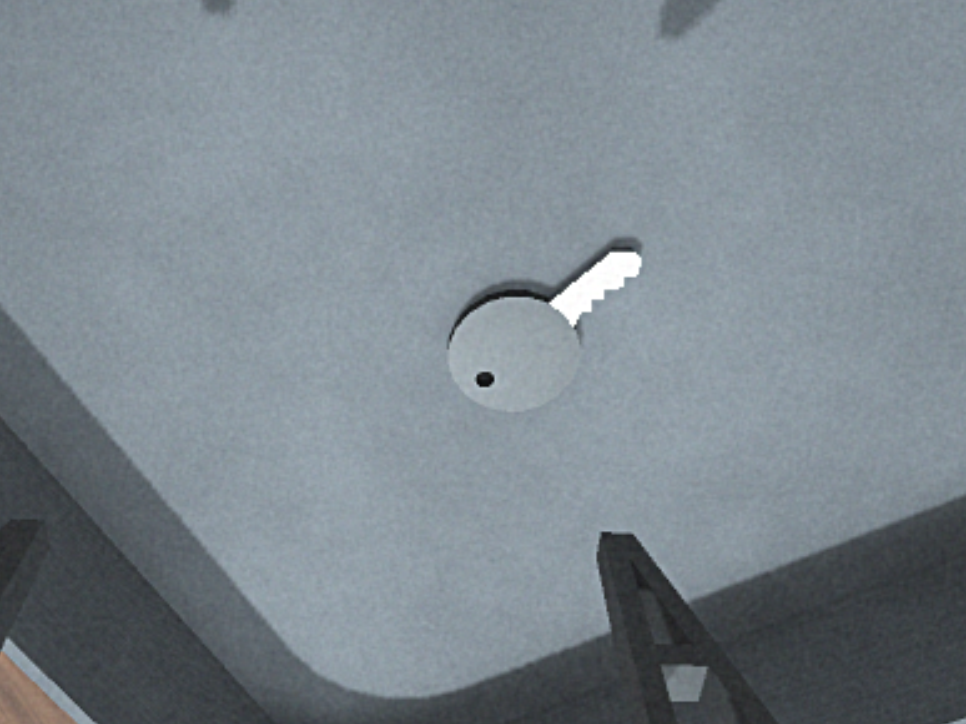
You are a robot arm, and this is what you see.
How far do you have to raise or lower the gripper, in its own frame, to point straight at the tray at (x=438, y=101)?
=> 1.4 inches up
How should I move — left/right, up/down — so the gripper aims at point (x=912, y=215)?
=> 4.3 inches to the right, 0.5 inches up
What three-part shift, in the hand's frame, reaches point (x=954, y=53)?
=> 4.4 inches to the right, 1.7 inches up, 3.0 inches forward
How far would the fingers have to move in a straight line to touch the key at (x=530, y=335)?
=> approximately 3.1 inches
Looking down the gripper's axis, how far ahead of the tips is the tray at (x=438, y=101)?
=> approximately 3.0 inches
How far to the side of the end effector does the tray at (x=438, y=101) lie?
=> 0.6 inches to the right
